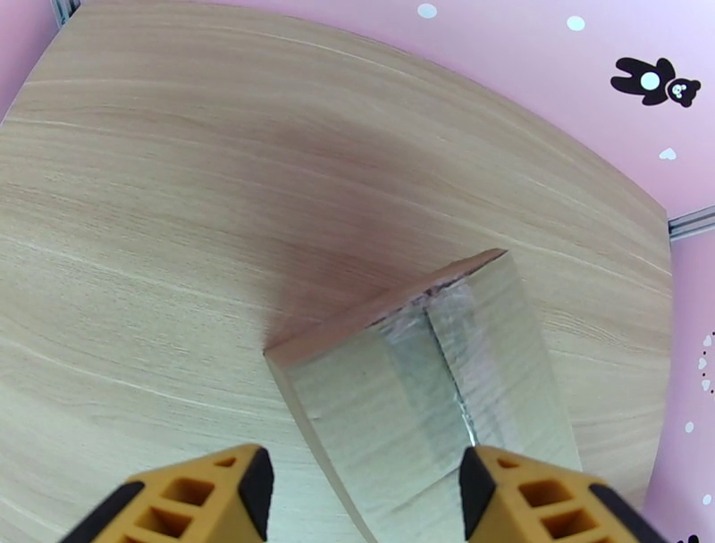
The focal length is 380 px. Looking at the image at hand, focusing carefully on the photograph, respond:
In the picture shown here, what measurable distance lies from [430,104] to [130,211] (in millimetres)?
335

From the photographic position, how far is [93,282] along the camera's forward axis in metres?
0.26

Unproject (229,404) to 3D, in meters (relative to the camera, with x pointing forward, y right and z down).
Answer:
(0.282, -0.110, 0.103)

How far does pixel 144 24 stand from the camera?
0.30m

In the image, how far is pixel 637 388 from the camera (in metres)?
0.46

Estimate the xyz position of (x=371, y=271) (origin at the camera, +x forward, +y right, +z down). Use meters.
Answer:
(0.339, 0.007, -0.007)

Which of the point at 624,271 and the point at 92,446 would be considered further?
the point at 624,271

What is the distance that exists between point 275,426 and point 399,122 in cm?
32.1

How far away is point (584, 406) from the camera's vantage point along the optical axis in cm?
40.6

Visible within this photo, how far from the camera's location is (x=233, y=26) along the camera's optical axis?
0.33 meters

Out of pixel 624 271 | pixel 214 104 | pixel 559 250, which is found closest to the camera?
pixel 214 104

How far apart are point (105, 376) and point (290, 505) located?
0.644 feet

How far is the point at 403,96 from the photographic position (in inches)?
15.11

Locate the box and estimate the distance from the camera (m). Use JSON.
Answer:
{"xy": [446, 375], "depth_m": 0.166}

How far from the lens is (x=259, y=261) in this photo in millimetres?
309

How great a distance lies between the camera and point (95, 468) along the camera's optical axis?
0.23m

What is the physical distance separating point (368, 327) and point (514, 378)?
0.08m

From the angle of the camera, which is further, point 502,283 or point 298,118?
point 298,118
